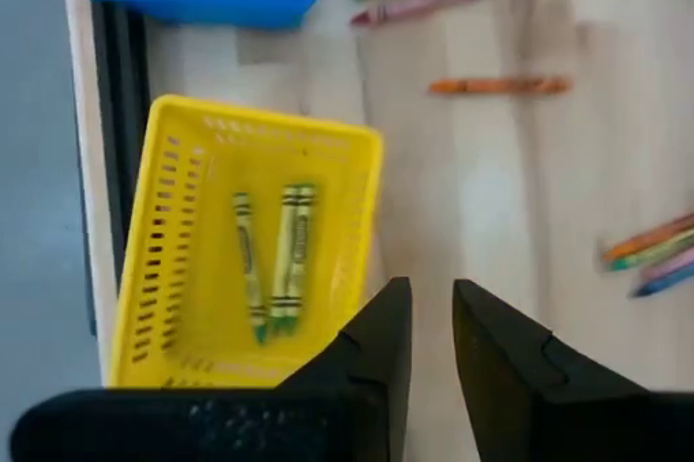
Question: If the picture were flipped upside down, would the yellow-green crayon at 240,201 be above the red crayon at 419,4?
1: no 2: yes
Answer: 2: yes

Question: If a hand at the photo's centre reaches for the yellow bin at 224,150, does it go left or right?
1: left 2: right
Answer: 1: left

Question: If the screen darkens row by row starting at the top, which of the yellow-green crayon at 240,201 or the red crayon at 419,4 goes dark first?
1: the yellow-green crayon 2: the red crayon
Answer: 2: the red crayon

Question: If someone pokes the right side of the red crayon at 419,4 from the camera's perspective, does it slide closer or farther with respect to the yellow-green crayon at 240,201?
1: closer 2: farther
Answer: 1: closer

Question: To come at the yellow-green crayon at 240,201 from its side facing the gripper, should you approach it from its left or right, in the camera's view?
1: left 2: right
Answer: 2: right

